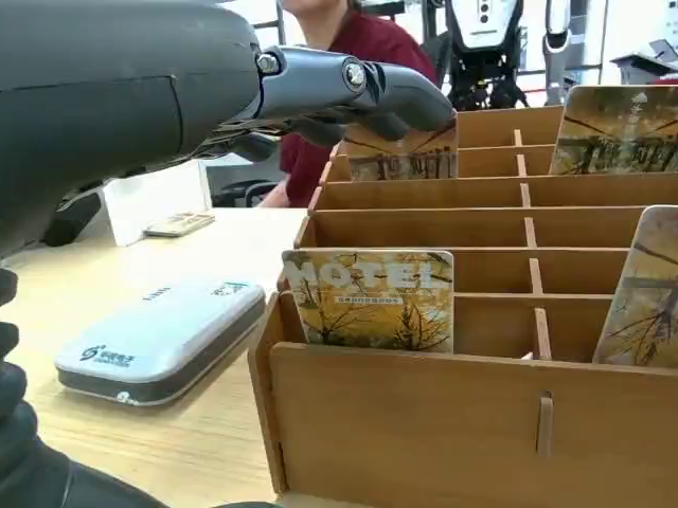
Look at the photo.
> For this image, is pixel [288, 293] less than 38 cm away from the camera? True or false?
True
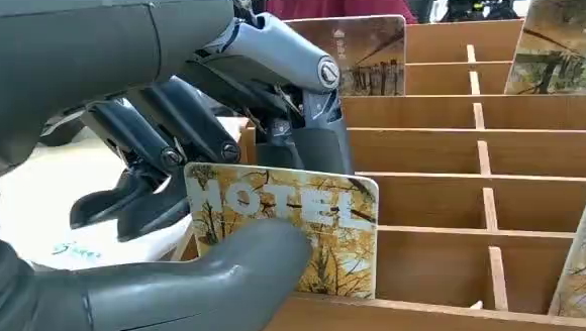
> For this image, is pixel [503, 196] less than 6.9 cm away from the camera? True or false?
False
